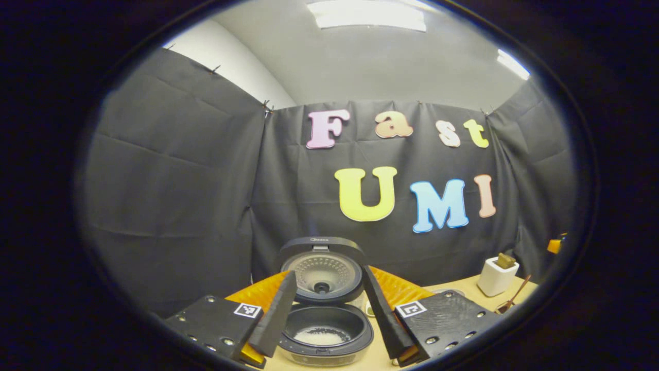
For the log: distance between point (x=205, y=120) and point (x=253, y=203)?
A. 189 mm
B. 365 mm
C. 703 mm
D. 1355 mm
C
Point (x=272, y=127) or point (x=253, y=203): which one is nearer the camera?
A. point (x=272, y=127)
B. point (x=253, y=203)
B
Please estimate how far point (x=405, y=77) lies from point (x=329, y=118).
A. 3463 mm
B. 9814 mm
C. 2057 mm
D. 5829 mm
C
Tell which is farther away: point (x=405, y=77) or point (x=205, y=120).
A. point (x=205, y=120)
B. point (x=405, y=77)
B
